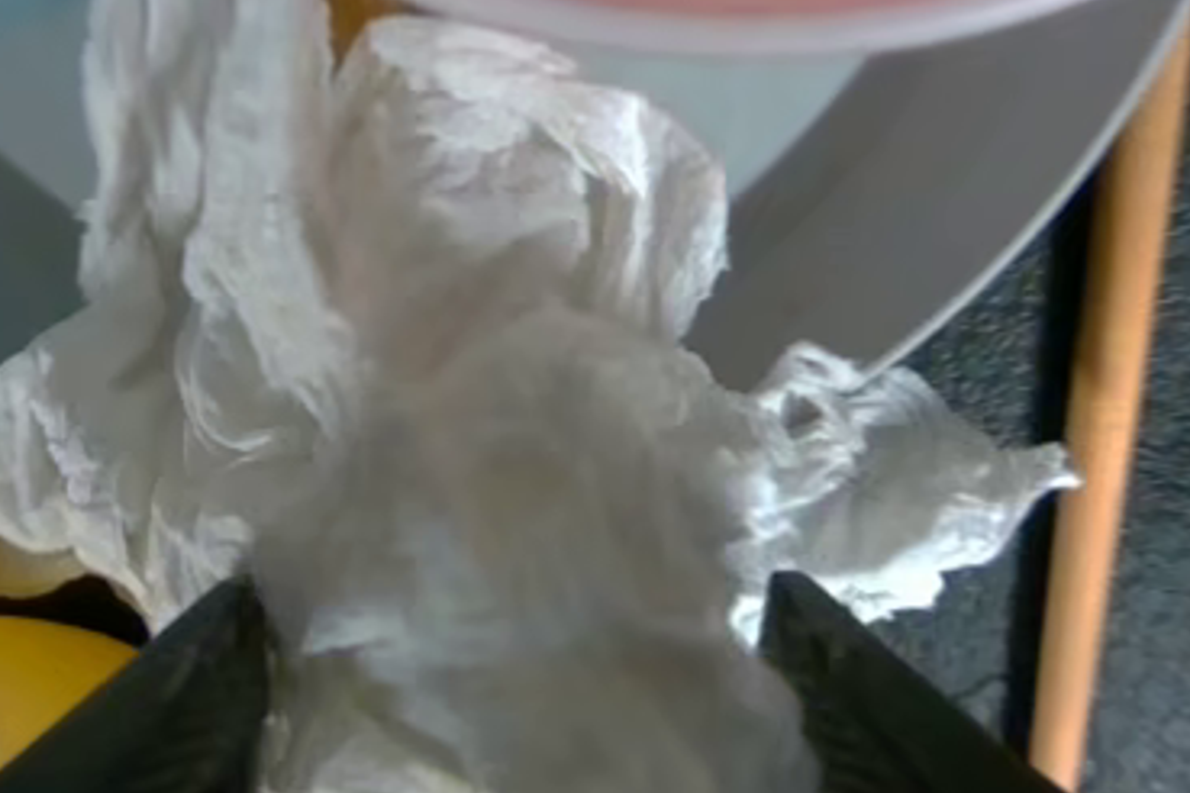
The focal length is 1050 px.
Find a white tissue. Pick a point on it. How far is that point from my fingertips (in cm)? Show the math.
Where the fingertips would meet: at (513, 631), depth ~ 9.5 cm
White tissue: at (372, 401), depth ~ 9.2 cm
Forward = object depth - fingertip depth = 9.2 - 9.5 = -0.3 cm
Right of the fingertips ~ -1.2 cm
Down from the fingertips ~ -2.1 cm
Straight-line distance = sqrt(forward**2 + right**2 + down**2) = sqrt((-0.3)**2 + (-1.2)**2 + (-2.1)**2) = 2.4 cm
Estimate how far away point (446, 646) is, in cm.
8.2
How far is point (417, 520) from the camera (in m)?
0.08
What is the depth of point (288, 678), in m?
0.09
